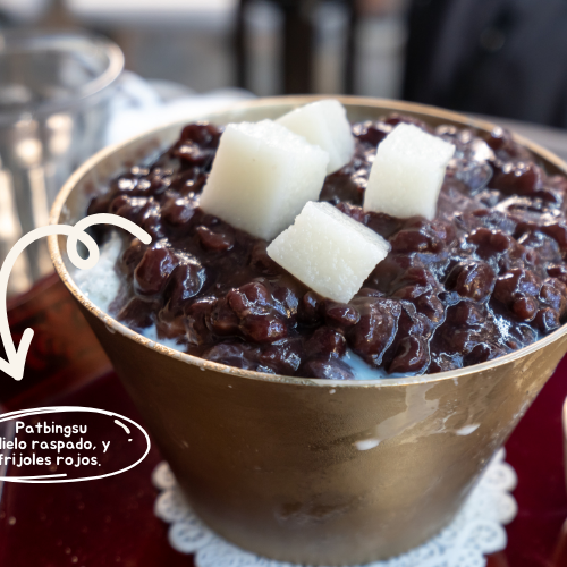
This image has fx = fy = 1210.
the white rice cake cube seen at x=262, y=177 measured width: 31 mm
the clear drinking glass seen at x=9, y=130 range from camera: 460 mm
